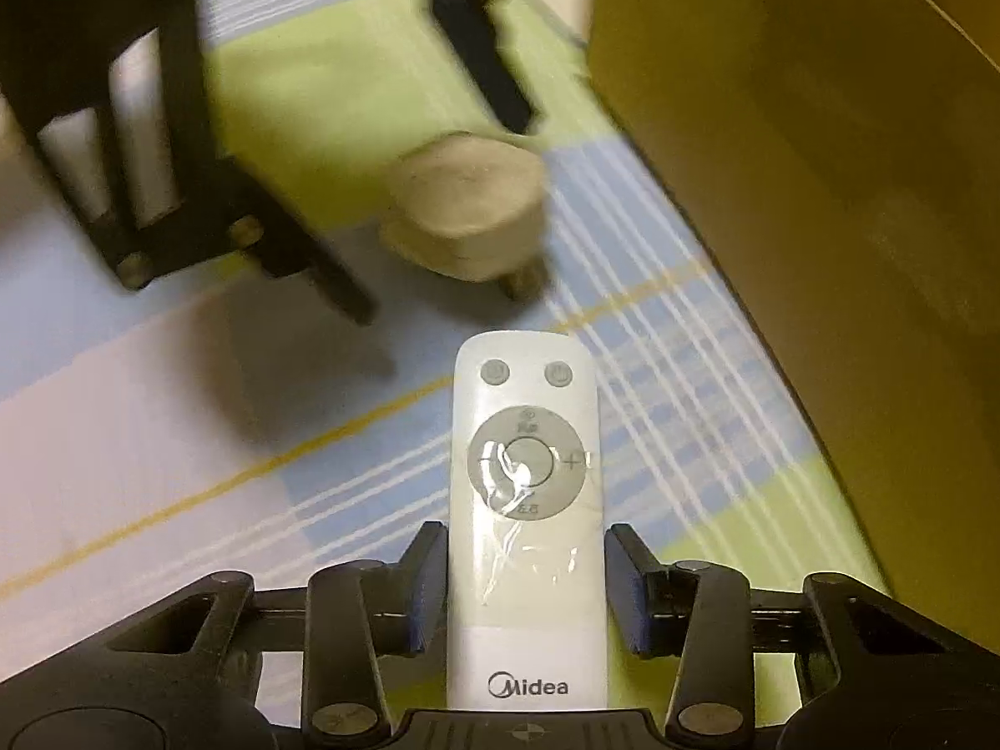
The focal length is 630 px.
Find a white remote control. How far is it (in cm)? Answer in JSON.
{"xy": [526, 465], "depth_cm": 13.9}
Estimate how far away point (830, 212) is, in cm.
11.7
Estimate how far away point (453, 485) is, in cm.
13.8
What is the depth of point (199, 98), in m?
0.108
